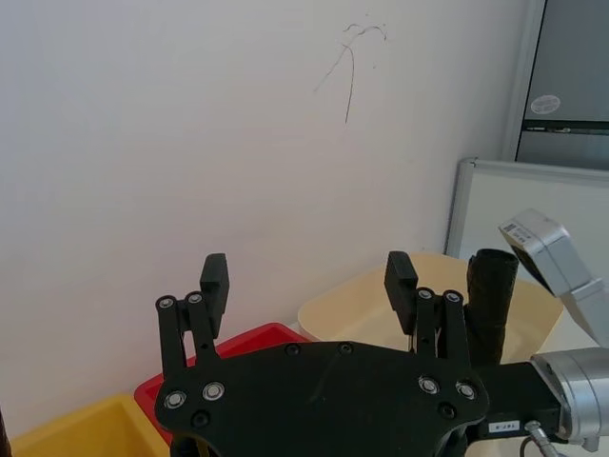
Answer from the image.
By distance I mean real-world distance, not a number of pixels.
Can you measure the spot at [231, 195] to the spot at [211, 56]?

Approximately 0.150 m.

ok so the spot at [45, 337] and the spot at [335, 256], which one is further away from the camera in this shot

The spot at [335, 256].

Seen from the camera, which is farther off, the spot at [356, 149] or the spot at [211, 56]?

The spot at [356, 149].

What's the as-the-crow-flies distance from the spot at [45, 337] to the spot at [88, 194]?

Approximately 0.125 m.

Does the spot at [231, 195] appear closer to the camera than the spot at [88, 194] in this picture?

No.

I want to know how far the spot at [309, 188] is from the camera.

Approximately 0.550 m.

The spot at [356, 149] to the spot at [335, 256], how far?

Approximately 0.182 m.

